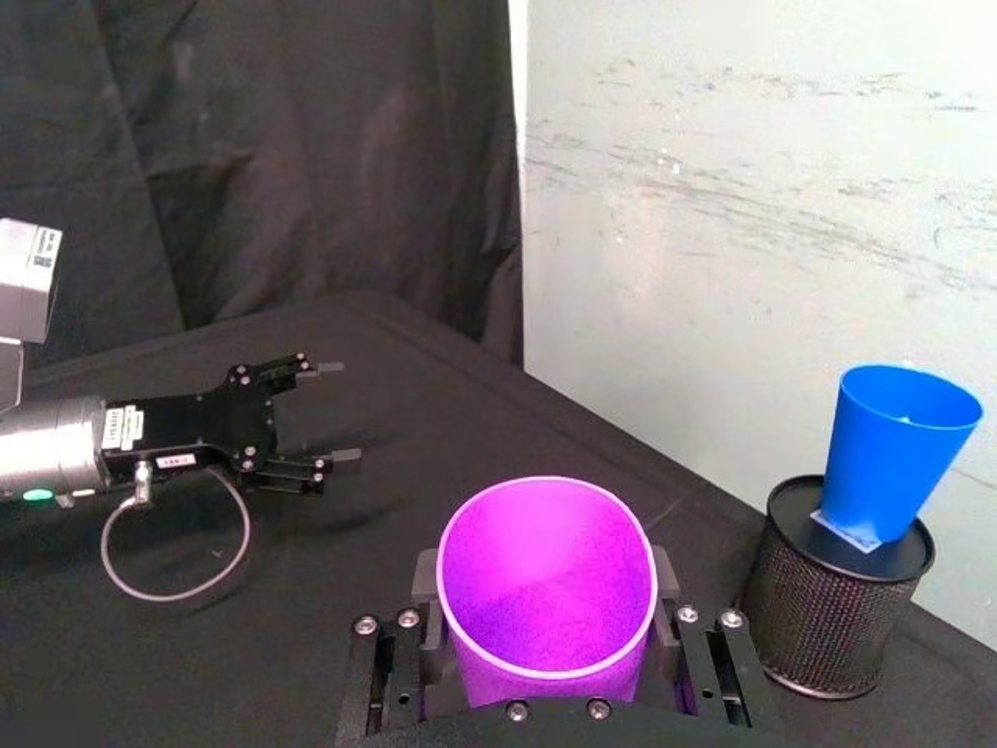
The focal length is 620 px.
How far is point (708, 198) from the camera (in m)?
0.741
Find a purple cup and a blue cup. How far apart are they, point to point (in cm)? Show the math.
Purple cup: pixel (546, 561), depth ≈ 17.0 cm
Blue cup: pixel (884, 451), depth ≈ 29.9 cm
Difference in the image plane ≈ 17.7 cm
Depth difference = 29.9 − 17.0 = 12.9 cm
Distance = √(difference in the image plane² + depth difference²) = √(17.7² + 12.9²) = 21.9 cm
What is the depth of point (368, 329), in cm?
78.4
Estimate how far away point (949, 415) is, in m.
0.319
